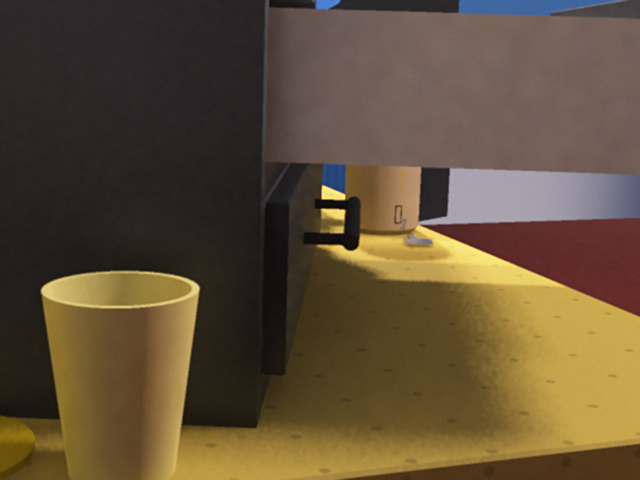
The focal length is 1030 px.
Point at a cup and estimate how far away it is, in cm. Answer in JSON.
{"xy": [120, 370], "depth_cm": 41.4}
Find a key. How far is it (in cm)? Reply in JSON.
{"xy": [417, 242], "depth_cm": 97.6}
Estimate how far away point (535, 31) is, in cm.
49.1
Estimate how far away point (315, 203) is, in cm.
79.4
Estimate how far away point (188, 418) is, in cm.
50.5
